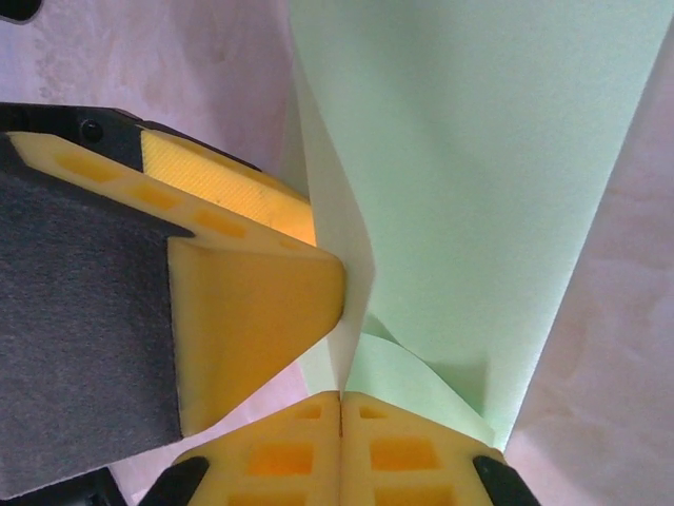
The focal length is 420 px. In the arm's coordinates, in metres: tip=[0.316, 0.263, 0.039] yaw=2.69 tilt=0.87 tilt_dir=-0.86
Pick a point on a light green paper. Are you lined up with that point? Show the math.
Light green paper: pixel (476, 118)
Going straight down, the gripper lands at: (414, 378)
Offset right in the image: about 0.015 m
Offset up in the image: about 0.065 m
Image right, in the arm's axes = (cos(yaw), sin(yaw)) = (cos(2.69), sin(2.69)) = (-0.900, 0.436)
Image up, in the arm's axes = (-sin(yaw), cos(yaw)) = (-0.436, -0.900)
Move = offset right * image right + offset up * image up = 0.015 * (-0.900, 0.436) + 0.065 * (-0.436, -0.900) = (-0.042, -0.052) m
New position = tip + move = (0.316, 0.263) + (-0.042, -0.052) = (0.274, 0.211) m
Distance to move = sqrt((-0.042)^2 + (-0.052)^2) = 0.067 m
Lined up (within 0.02 m)? 0.067 >= 0.02, so no
